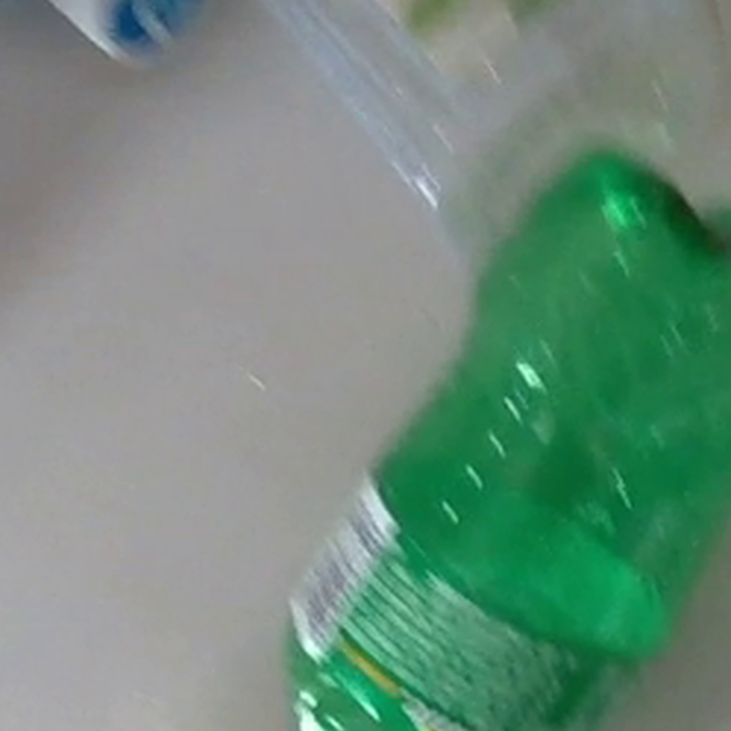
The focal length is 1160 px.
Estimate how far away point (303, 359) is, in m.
0.263
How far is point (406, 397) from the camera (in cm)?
25.3
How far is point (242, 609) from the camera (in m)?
0.269
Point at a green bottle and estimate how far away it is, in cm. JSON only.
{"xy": [556, 541], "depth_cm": 18.5}
